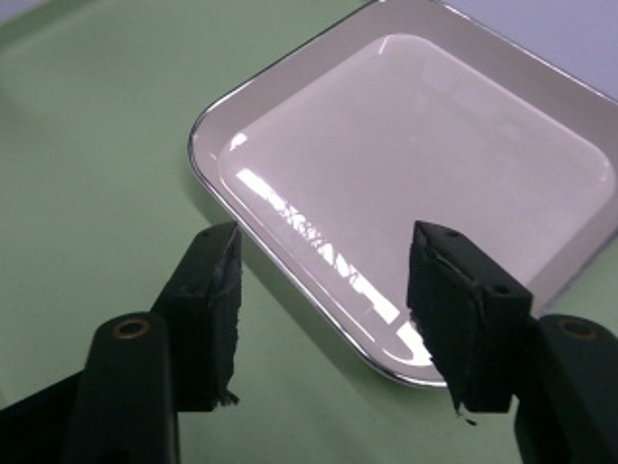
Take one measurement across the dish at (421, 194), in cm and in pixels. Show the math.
Real size ≈ 16.1 cm
Edge pixels: (313, 39), (558, 294)
Size in pixels = √((558 - 313)² + (294 - 39)²) = 354 px
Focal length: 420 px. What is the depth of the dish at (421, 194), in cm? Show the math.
Depth = focal length × real size / size in pixels = 420 × 16.1 / 354 = 19.1 cm
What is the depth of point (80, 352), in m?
0.160
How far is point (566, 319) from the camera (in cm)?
7.0
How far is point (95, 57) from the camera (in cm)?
23.7
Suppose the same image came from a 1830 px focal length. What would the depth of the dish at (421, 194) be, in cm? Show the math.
Depth = focal length × real size / size in pixels = 1830 × 16.1 / 354 = 83.2 cm
